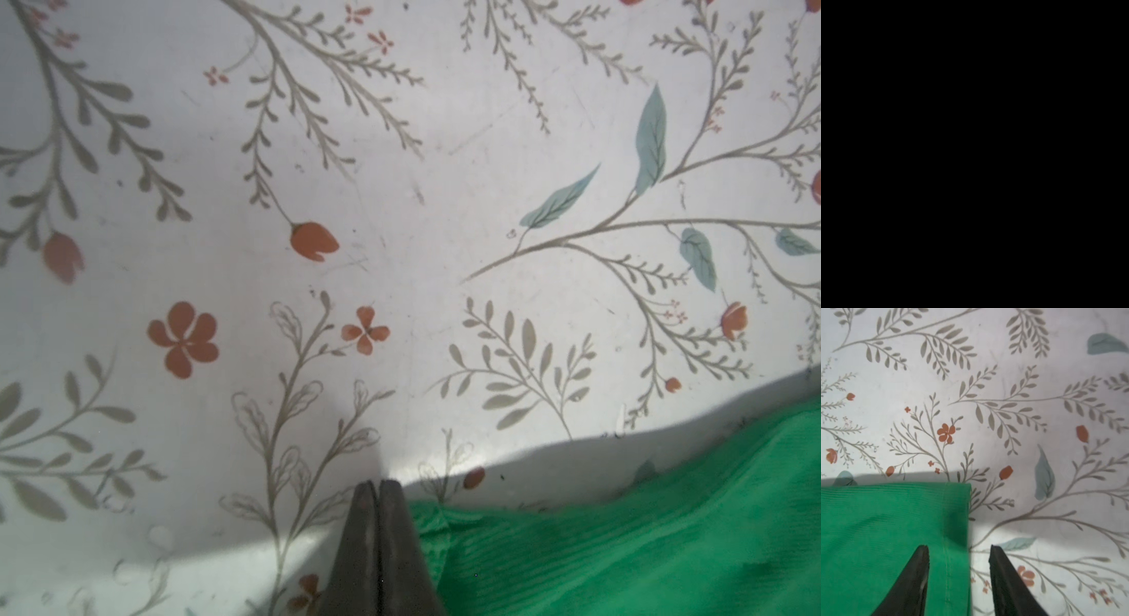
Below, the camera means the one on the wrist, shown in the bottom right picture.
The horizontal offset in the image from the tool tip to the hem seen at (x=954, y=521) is 0.2 centimetres to the left.
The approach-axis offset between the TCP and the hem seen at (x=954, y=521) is 2.6 centimetres.
